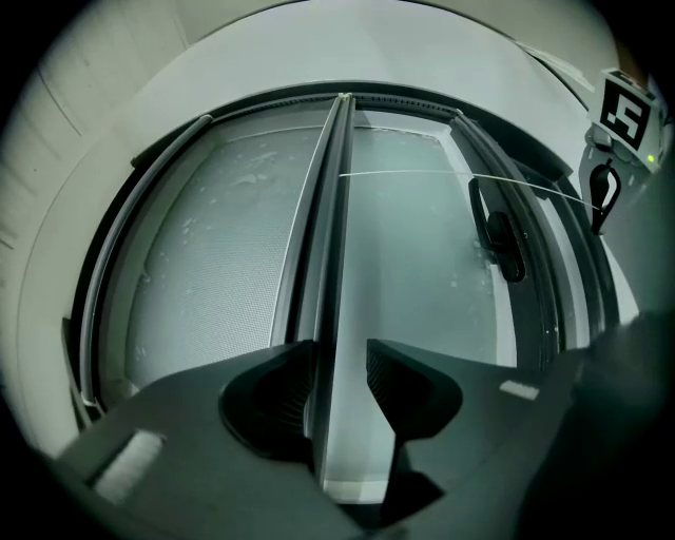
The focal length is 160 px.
Is the distance from the camera to the bar at (328,244) greater than the distance to point (425,269)? no
Does the gap between the lens and point (431,164) exceed 20 centimeters? yes
What's the camera's distance to point (193,277)? Point (193,277) lies at roughly 23.3 centimeters from the camera.
How far does point (430,137) lie from the point of view of this shot? In camera coordinates, point (430,137) has a depth of 36.0 centimeters.
At what distance from the camera does point (459,314) appear? Seen from the camera, point (459,314) lies at a depth of 20.0 centimeters.
Depth estimate for point (304,257), please. Measured from the camera, point (304,257) is 11.4 centimeters away.
Can you tell how far point (470,335) is from the camera? Point (470,335) appears at a camera distance of 18.8 centimeters.
